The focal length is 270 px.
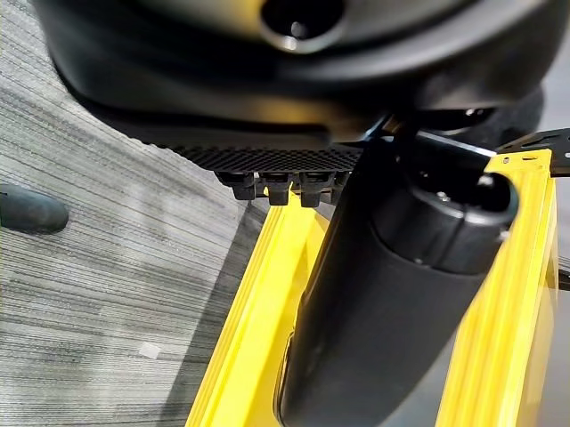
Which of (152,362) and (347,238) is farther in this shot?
(152,362)

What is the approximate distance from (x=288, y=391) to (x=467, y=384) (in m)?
0.27

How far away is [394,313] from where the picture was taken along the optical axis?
0.07m

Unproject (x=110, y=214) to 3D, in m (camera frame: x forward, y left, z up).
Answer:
(0.533, 0.368, 0.022)

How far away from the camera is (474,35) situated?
0.136ft

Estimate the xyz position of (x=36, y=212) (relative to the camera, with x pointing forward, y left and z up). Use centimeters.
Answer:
(44.9, 43.8, 2.4)

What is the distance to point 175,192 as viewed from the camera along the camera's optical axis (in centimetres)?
61.0

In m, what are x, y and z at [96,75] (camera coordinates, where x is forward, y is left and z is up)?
(0.047, 0.035, 0.026)

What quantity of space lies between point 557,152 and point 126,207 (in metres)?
0.69

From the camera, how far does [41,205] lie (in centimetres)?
45.4

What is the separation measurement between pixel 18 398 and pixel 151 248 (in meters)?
0.34

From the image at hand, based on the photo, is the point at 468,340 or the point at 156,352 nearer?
the point at 468,340

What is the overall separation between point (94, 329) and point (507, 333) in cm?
67.2

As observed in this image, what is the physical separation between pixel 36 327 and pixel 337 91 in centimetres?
66.7

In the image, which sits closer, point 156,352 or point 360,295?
point 360,295

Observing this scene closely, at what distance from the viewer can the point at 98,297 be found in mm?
533

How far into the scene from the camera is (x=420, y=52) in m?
0.04

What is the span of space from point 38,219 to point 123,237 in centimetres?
13.2

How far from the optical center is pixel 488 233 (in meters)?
0.05

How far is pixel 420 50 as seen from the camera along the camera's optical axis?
4.4 centimetres

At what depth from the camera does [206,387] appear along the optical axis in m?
0.51

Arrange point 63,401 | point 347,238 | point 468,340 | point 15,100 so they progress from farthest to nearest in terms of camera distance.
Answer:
point 63,401 > point 15,100 > point 468,340 > point 347,238

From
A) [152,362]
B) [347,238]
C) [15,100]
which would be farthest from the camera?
[152,362]
